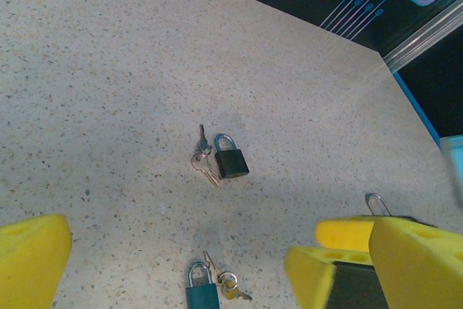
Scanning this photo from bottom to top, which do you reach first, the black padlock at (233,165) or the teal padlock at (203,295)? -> the teal padlock
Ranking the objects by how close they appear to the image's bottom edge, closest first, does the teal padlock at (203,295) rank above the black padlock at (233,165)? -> yes
